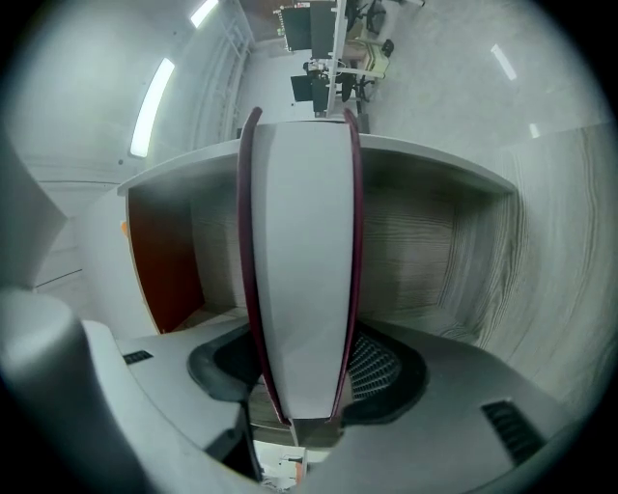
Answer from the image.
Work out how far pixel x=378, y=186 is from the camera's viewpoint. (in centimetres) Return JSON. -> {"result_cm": 22.7}
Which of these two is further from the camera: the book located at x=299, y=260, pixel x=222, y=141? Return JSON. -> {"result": "pixel x=222, y=141"}
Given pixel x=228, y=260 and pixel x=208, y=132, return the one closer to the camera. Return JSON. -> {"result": "pixel x=228, y=260"}
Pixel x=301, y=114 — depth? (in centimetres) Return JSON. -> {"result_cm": 242.6}
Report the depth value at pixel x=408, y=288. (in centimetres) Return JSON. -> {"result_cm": 26.4}
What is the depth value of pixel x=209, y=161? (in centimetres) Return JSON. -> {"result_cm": 11.8}
